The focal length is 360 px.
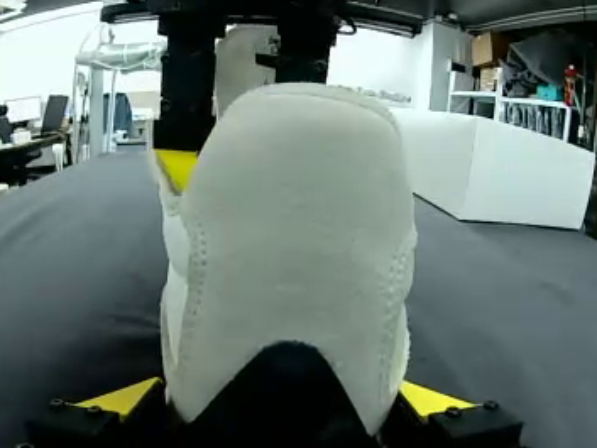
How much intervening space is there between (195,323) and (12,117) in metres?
5.909

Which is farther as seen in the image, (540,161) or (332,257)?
(540,161)

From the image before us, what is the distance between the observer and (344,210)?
3.00 inches

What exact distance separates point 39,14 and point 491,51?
618.2 centimetres

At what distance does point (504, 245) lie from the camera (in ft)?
1.197

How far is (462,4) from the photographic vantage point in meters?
3.870

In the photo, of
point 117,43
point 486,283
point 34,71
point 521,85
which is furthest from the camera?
point 34,71

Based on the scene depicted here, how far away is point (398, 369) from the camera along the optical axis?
0.289 ft

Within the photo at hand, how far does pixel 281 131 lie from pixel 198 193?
23 mm

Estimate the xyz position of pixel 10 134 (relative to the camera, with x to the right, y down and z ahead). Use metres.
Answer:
(-3.604, -1.252, 3.326)

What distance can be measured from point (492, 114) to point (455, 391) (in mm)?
4728

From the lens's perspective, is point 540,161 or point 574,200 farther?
point 574,200

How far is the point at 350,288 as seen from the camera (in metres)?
0.076

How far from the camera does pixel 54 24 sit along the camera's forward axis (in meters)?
3.667

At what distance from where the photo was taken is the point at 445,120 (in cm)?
47.0

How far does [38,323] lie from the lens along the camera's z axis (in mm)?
158

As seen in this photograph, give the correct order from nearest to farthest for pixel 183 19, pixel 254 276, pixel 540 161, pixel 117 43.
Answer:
pixel 254 276 → pixel 183 19 → pixel 540 161 → pixel 117 43

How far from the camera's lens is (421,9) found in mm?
4198

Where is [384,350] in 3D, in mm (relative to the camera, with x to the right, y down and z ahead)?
(22, 31, 82)

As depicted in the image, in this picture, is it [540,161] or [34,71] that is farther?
[34,71]

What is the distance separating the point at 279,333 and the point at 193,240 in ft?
0.092

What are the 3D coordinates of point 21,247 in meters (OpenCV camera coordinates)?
(-0.249, 0.016, 0.249)

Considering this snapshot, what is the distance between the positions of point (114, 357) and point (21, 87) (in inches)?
229.40
